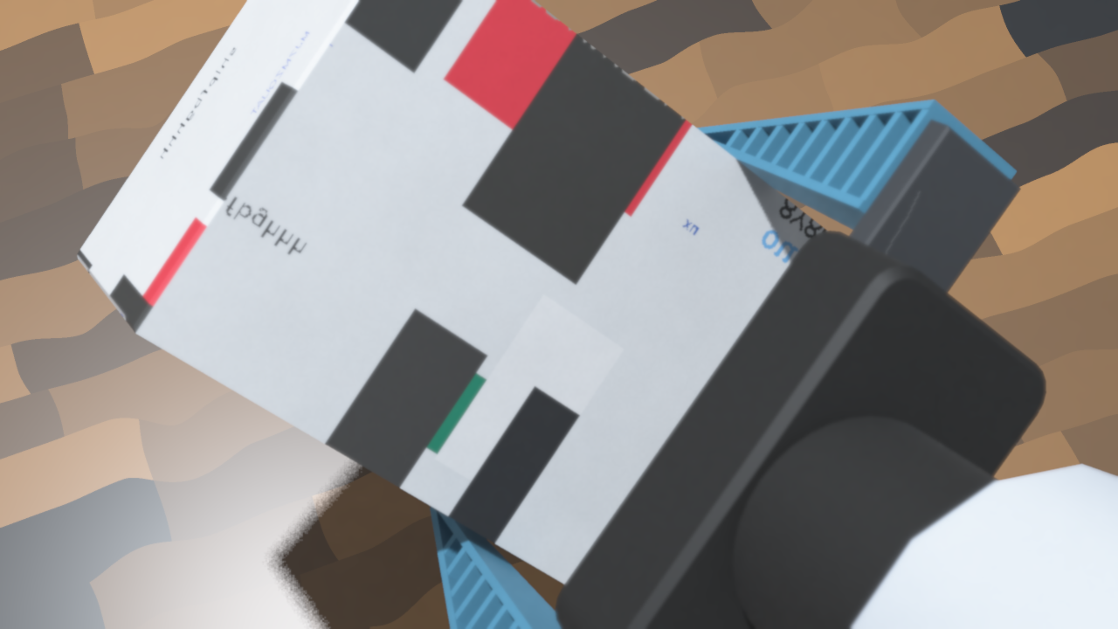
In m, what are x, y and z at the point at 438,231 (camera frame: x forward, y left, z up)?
(0.338, 0.022, 0.015)

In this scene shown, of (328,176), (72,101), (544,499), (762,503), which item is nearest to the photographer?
(762,503)

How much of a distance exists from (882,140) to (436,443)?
101 millimetres

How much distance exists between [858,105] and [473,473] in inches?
9.46

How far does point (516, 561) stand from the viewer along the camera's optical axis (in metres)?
0.499

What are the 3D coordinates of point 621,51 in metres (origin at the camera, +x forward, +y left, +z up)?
(0.556, -0.019, 0.079)

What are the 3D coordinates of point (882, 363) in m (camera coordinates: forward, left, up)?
(0.283, -0.050, -0.008)

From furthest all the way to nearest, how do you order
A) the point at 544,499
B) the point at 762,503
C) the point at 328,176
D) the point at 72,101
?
the point at 72,101 → the point at 544,499 → the point at 328,176 → the point at 762,503

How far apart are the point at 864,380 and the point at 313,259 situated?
104 millimetres

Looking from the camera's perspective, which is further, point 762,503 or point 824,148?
point 824,148

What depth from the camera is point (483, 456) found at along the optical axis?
0.353 m

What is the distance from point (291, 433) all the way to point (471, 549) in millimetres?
165

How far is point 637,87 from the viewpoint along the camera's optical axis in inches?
13.65

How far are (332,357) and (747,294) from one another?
0.087 metres

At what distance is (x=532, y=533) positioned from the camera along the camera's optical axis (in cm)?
36.2

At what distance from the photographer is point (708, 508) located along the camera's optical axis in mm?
282

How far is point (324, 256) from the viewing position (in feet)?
1.082

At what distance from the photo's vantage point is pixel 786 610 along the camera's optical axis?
26.5cm

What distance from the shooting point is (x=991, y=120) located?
54.6cm

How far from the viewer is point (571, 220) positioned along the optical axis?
348 millimetres

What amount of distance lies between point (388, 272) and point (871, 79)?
10.12 inches

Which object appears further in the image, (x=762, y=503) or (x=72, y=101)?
(x=72, y=101)

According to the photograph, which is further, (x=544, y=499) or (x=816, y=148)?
(x=544, y=499)
